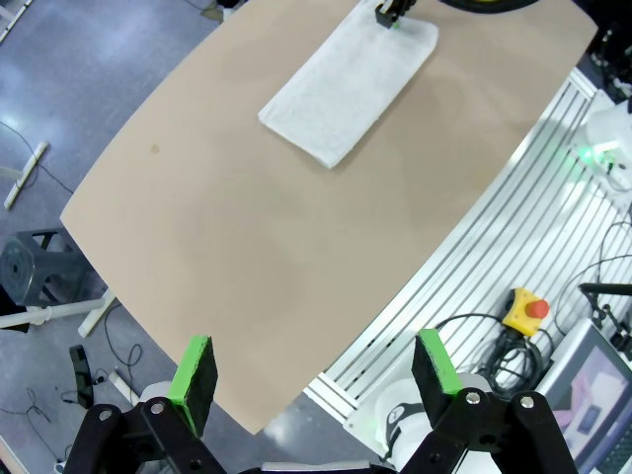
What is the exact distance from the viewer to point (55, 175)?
1605 millimetres

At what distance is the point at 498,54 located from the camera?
22.62 inches

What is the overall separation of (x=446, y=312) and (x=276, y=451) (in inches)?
46.90

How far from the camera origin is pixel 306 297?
1.911 feet

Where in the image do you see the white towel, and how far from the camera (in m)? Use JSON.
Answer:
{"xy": [351, 89], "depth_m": 0.592}

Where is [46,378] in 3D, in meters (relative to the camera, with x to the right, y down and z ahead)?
(-1.583, 0.797, 1.579)

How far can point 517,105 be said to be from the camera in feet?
1.86

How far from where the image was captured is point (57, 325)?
158.1 cm

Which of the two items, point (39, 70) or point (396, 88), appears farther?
point (39, 70)

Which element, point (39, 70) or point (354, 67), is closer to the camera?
point (354, 67)

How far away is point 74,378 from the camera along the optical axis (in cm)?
155.8

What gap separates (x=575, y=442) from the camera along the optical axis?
59.4 cm

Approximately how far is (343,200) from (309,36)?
32.9 cm

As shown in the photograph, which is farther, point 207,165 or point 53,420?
point 53,420

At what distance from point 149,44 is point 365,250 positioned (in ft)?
5.85

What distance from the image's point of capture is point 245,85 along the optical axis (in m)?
0.61

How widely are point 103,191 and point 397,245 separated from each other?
568mm

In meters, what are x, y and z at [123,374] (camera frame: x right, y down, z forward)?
(-0.958, 0.656, 1.535)
